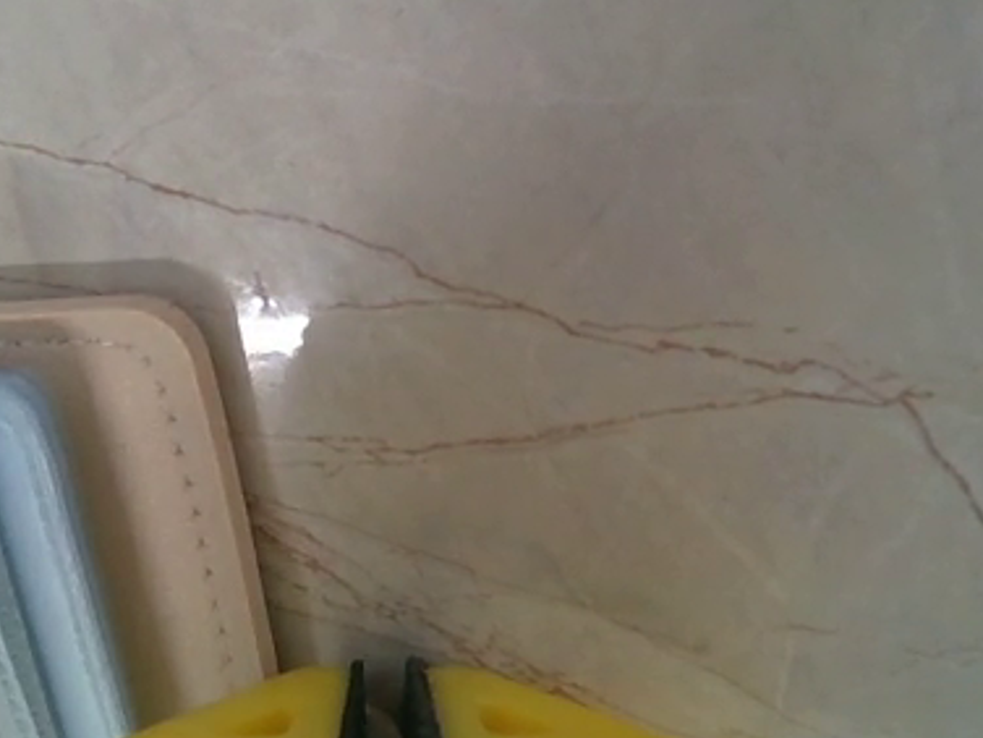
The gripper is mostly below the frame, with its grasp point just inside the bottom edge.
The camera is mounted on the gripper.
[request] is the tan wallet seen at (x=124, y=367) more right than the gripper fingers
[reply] No.
